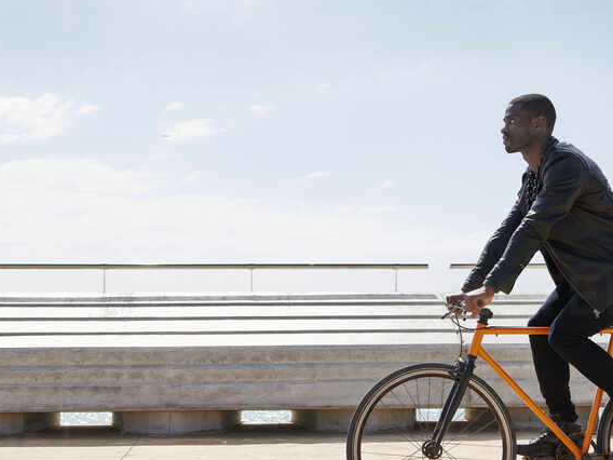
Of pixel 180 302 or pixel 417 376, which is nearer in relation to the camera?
pixel 417 376

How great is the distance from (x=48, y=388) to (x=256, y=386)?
5.53 feet

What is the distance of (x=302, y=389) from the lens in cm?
830

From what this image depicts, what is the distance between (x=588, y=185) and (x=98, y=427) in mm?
5500

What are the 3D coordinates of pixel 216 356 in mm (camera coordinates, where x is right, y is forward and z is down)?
(-736, 8303, 1038)

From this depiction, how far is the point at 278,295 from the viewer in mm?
9364

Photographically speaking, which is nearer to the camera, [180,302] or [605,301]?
[605,301]

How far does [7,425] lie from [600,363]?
533cm

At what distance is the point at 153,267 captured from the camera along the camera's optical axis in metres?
10.1

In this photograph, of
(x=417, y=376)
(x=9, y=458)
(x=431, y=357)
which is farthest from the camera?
(x=431, y=357)

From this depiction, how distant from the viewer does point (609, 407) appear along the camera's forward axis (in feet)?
16.0

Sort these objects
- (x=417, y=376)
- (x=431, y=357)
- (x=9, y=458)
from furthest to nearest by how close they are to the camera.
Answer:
(x=431, y=357) → (x=9, y=458) → (x=417, y=376)

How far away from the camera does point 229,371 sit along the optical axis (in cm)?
830

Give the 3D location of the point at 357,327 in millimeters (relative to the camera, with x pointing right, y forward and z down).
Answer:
(441, 8800, 847)

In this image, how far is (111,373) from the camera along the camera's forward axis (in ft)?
27.1

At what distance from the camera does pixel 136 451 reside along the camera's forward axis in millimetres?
7427

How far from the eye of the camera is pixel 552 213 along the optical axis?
4690mm

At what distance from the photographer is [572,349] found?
483 cm

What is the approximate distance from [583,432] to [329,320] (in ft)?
13.8

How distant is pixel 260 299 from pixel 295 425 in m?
1.21

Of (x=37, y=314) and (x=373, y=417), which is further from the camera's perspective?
(x=37, y=314)

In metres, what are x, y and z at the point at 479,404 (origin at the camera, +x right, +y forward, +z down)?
(0.83, 4.86, 0.83)

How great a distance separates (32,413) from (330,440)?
2571 mm
